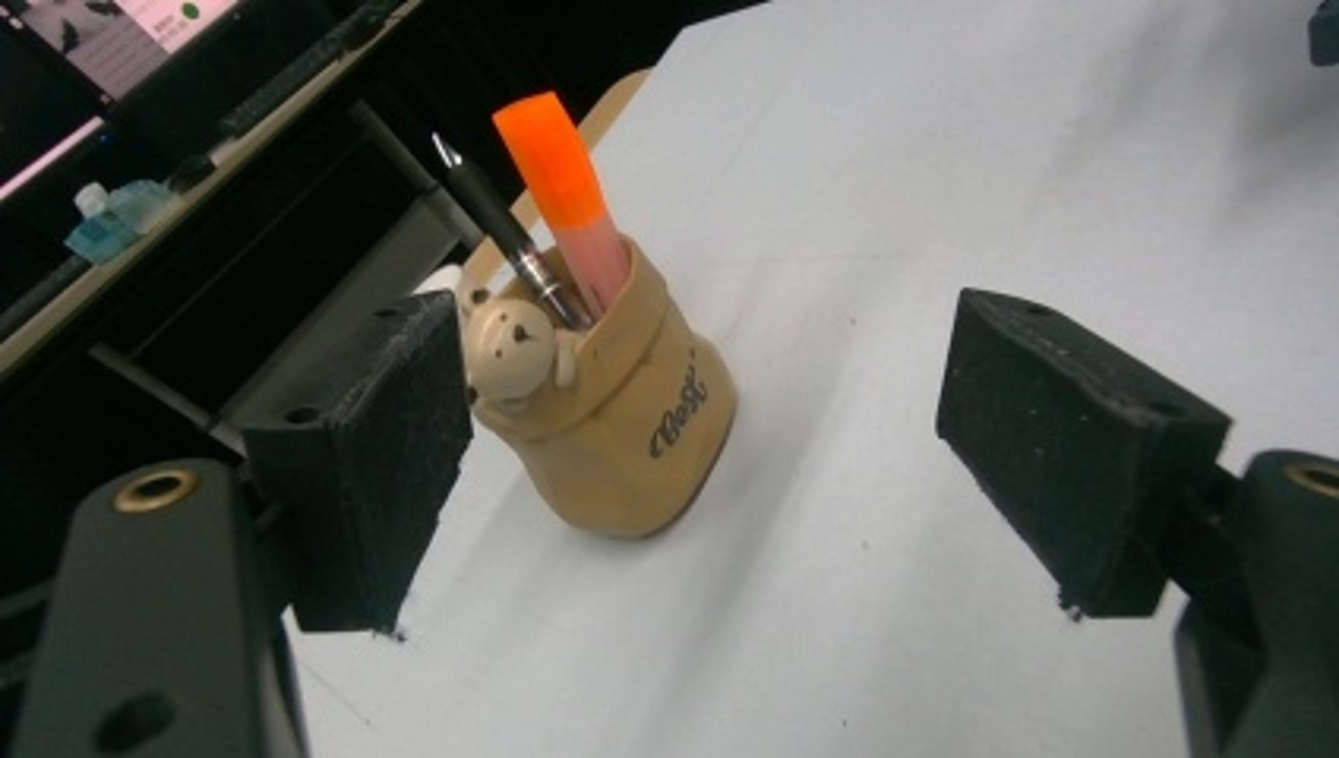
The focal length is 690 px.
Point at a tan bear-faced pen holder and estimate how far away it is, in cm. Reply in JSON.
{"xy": [617, 437], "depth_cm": 21.3}
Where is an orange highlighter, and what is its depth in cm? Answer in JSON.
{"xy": [538, 127], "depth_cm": 20.5}
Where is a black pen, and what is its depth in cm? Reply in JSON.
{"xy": [465, 181], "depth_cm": 24.3}
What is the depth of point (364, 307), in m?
1.667
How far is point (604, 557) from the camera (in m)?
0.249
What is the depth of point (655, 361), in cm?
21.9
